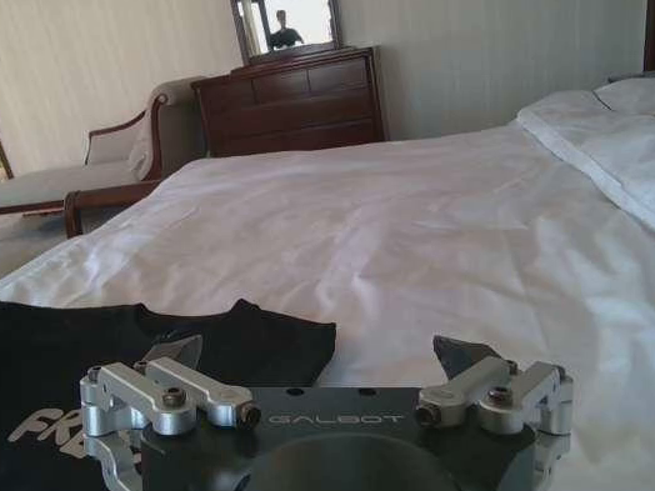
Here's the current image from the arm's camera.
Can you tell how far the point at <286, 80> is from the camera?

Approx. 2.97 meters.

Please report the distance between the lens and the point at <228, 19>.

Approx. 3.35 meters.

what is the distance from camera to the point at <173, 38> minus the distance to the point at <533, 129>

Approx. 2.15 meters.

which one closer to camera, the point at <21, 14> or the point at <599, 73>?

The point at <599, 73>.

How far is the point at <281, 60> from where the picture was taken?

Approx. 3.24 meters.

